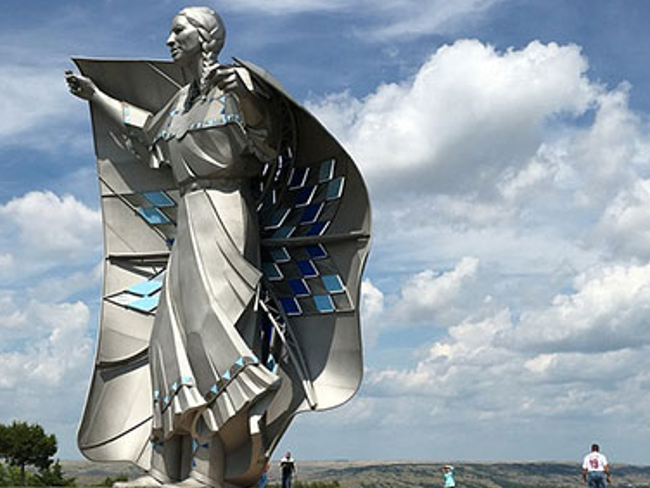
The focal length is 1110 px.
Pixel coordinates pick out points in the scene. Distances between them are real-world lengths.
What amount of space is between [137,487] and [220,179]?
5.65m

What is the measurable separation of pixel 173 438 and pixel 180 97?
20.5 ft

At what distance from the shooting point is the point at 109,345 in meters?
21.4

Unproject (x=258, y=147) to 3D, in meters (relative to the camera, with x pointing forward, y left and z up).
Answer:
(20.03, 1.21, 1.74)

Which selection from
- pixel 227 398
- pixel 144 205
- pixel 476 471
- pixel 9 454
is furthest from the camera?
pixel 476 471

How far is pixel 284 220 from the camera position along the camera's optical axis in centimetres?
2142

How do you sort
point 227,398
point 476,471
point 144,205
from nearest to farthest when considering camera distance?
point 227,398
point 144,205
point 476,471

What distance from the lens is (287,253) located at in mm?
21317

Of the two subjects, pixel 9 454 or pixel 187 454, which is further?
pixel 9 454

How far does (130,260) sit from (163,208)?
4.11ft

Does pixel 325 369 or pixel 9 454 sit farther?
pixel 9 454

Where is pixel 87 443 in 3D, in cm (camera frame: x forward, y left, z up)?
(2095, 454, -382)

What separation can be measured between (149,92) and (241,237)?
3.99 metres

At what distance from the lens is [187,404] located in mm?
19022

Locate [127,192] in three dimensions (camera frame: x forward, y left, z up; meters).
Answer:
(22.34, 4.05, 1.03)

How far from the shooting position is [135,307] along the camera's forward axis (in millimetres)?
21665

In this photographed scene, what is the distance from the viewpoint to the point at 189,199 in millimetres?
20038

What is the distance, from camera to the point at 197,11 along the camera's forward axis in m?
20.3

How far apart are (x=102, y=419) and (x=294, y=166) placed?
6.09 metres

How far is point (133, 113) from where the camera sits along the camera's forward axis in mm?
21554

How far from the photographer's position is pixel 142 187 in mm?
22316

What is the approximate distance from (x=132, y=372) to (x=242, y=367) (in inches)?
137

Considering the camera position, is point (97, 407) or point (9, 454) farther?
point (9, 454)
